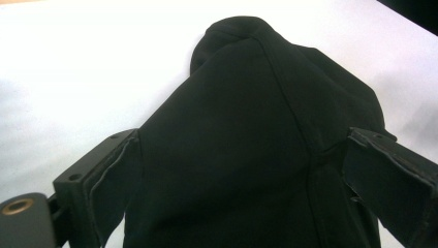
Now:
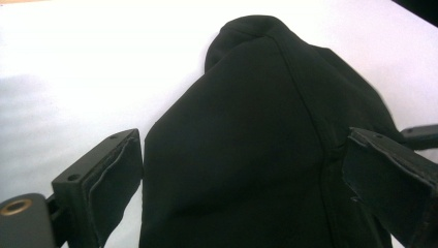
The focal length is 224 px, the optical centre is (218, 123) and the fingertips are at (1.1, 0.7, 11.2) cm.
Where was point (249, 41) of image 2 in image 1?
[234, 43]
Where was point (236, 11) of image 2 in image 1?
[222, 12]
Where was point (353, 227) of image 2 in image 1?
[343, 232]
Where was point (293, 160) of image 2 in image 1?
[282, 165]
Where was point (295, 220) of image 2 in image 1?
[284, 226]
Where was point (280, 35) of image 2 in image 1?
[264, 37]
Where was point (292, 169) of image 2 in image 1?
[281, 174]
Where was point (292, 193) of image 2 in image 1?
[281, 199]
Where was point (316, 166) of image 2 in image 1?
[303, 172]
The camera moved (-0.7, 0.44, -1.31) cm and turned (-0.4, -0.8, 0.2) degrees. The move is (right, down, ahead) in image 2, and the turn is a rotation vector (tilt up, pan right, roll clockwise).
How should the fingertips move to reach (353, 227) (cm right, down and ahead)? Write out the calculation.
Match in image 1: (343, 232)
Lens distortion: small
With the camera's turn undone = (343, 232) rotated by (0.4, 0.8, -0.2) degrees = (347, 230)
Shift in x = 347 − 353 = -6 px, too small to triangulate
Estimated depth ≈ 13.8 cm
Right of the camera = (x − centre x) × depth ÷ focal length = (353 − 218) × 13.8 ÷ 224 = 8.3 cm
Down from the camera = (y − centre y) × depth ÷ focal length = (227 − 123) × 13.8 ÷ 224 = 6.4 cm
From the fingertips = (right, down, depth) − fingertips = (8.3, 6.4, 13.8) − (1.1, 0.7, 11.2) = (7.2, 5.7, 2.6) cm
Between the fingers? no
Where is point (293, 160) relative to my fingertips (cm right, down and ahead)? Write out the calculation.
Match in image 1: (282, 165)
Lens distortion: small
With the camera's turn undone = (282, 165) rotated by (0.4, 0.8, -0.2) degrees = (285, 163)
Shift in x = 285 − 293 = -8 px, too small to triangulate
Estimated depth ≈ 16.7 cm
Right of the camera = (x − centre x) × depth ÷ focal length = (293 − 218) × 16.7 ÷ 224 = 5.6 cm
Down from the camera = (y − centre y) × depth ÷ focal length = (160 − 123) × 16.7 ÷ 224 = 2.8 cm
From the fingertips = (right, down, depth) − fingertips = (5.6, 2.8, 16.7) − (1.1, 0.7, 11.2) = (4.5, 2.1, 5.5) cm
Between the fingers? no
